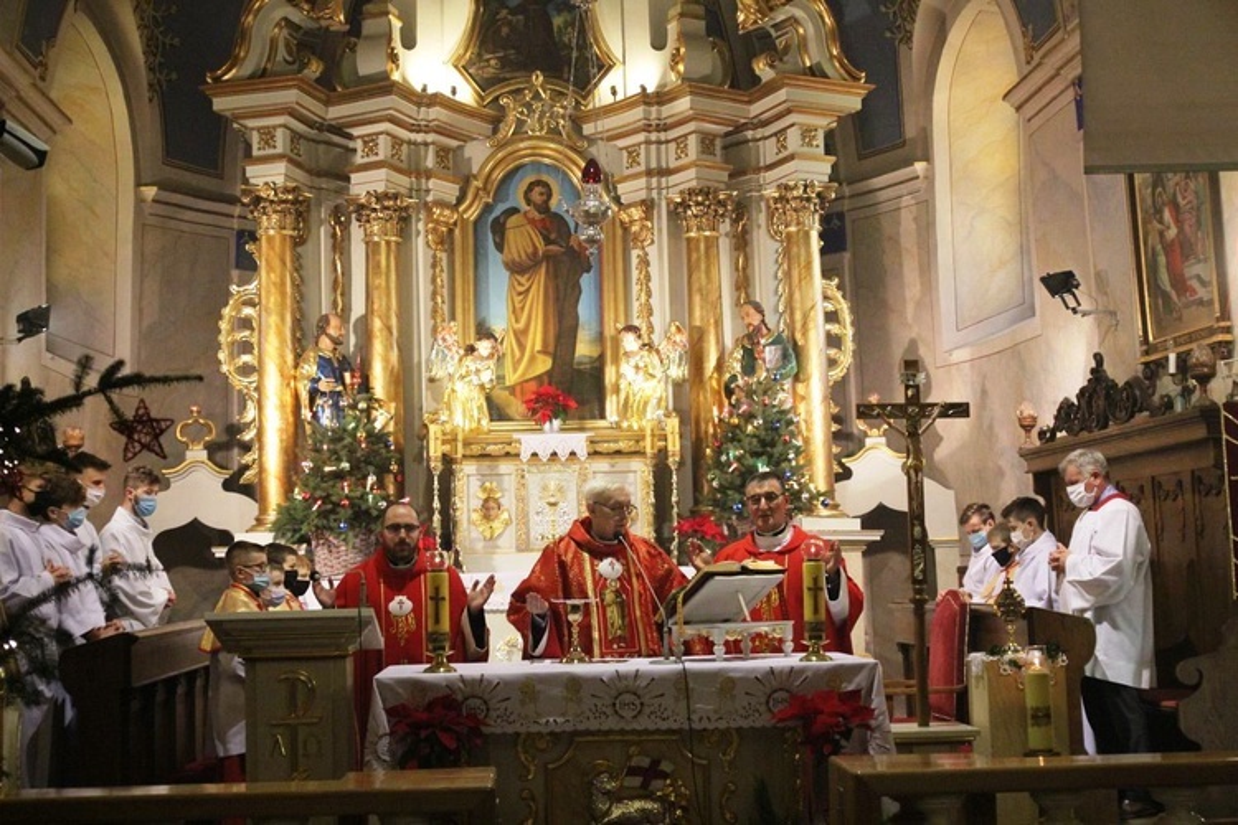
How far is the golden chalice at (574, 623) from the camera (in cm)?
581.2
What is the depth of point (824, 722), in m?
5.18
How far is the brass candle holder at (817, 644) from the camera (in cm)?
555.9
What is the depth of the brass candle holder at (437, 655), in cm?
550.0
